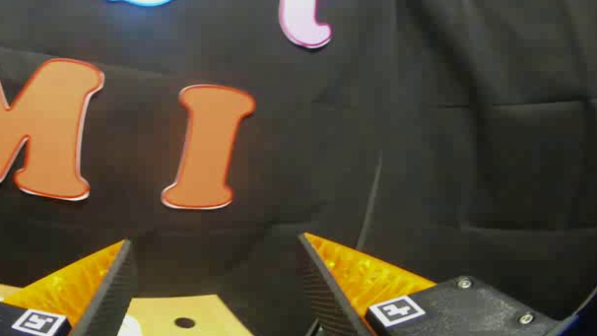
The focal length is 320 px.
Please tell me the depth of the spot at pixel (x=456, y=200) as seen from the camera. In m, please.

0.725 m.

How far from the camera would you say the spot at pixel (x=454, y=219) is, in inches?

28.6 in.

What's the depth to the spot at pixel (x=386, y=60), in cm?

78.9 cm.

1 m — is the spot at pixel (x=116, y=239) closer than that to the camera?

Yes.

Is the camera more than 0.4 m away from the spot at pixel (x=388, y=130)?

Yes.

